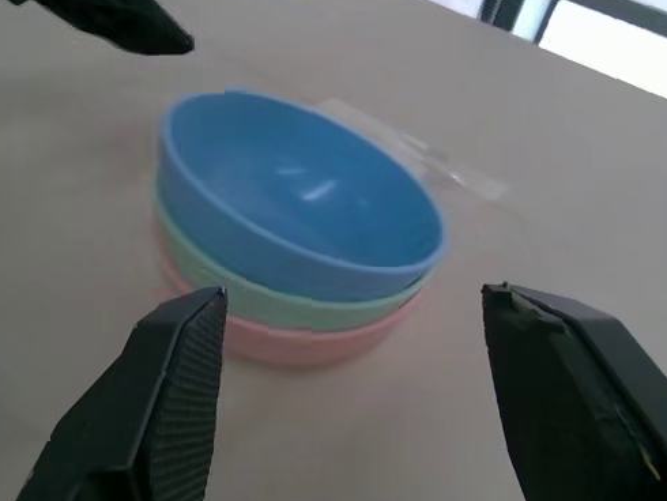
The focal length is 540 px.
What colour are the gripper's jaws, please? The gripper's jaws are black.
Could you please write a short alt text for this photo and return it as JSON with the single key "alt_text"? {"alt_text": "A stack of three pastel bowls on a pale surface, seen between the dark jaws of a gripper."}
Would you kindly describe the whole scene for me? The photo looks down at a stack of blue, green and pink bowls resting on a plain, pale surface, with the blue one on top. Two dark gripper jaws reach in from the lower corners, and another dark shape pokes in at the upper left. A piece of clear or whitish material lies behind the bowls, and there is a bright area at the upper right.
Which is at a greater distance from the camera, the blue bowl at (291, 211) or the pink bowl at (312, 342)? The blue bowl.
